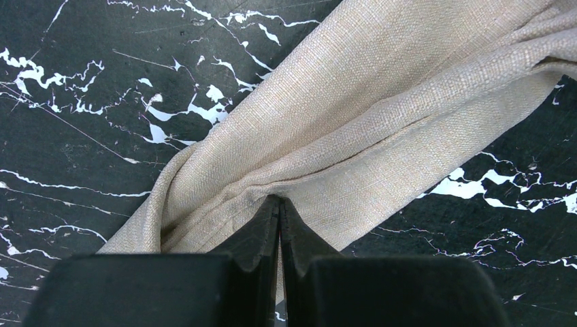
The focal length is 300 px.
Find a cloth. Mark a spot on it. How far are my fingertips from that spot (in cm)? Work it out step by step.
Where the fingertips would meet: pixel (278, 201), depth ≈ 14.9 cm
Cloth: pixel (414, 76), depth ≈ 12.8 cm
Ahead = object depth − fingertip depth = 12.8 − 14.9 = -2.1 cm
Right of the fingertips ≈ 6.0 cm
Down from the fingertips ≈ -5.7 cm
Straight-line distance = √(ahead² + right² + down²) = √((-2.1)² + 6.0² + (-5.7)²) = 8.5 cm
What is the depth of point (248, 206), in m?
0.14
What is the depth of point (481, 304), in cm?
3.0
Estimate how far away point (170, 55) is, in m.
0.13
